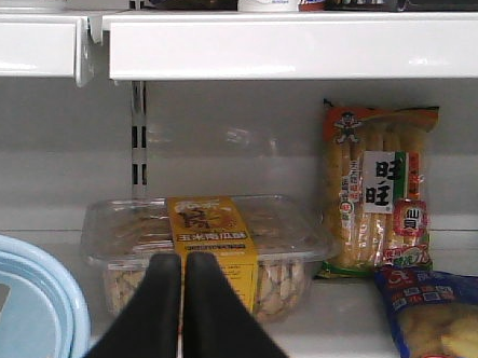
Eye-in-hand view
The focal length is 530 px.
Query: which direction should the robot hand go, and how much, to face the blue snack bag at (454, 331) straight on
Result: 228 mm right, 223 mm down
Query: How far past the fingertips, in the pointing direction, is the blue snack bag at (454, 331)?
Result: 264 mm
